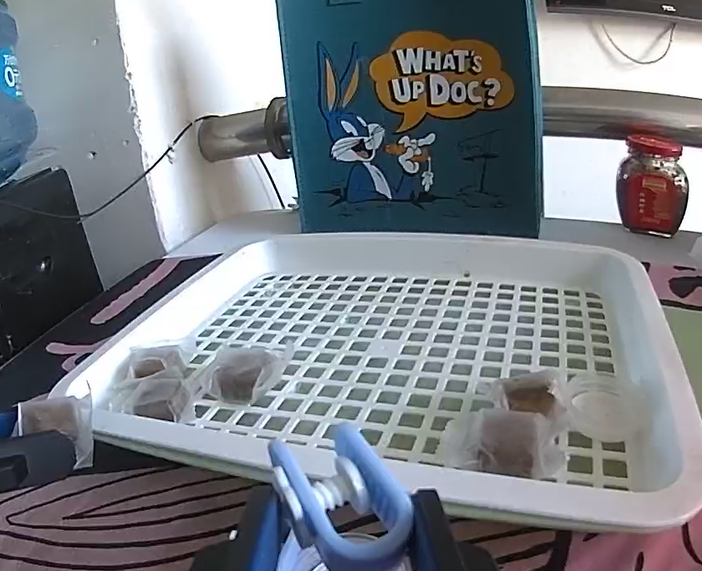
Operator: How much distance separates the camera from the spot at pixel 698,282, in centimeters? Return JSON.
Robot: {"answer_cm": 34.9}
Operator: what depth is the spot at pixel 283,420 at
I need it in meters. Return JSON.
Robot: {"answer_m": 0.241}
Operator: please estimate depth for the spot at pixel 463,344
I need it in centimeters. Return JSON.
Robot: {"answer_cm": 28.9}
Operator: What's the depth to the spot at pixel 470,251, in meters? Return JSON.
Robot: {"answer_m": 0.373}
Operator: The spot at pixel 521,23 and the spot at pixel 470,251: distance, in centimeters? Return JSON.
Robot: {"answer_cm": 23.4}
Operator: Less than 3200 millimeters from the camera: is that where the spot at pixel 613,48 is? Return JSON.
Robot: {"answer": true}
